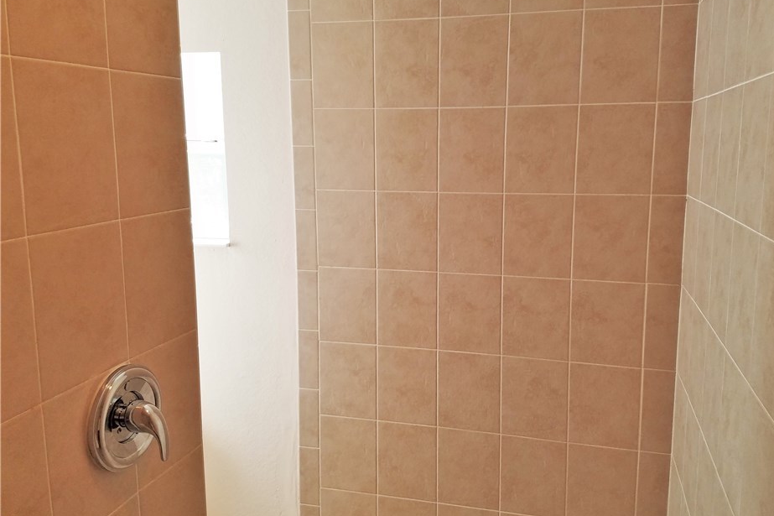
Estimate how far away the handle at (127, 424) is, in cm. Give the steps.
Endpoints: (126, 364), (126, 468)
True size ≈ 18.3 cm
Size in pixels = 468 − 364 = 104 px
Focal length ≈ 640 px
Distance = focal length × true size ÷ size in pixels = 640 × 18.3 ÷ 104 = 112.6 cm
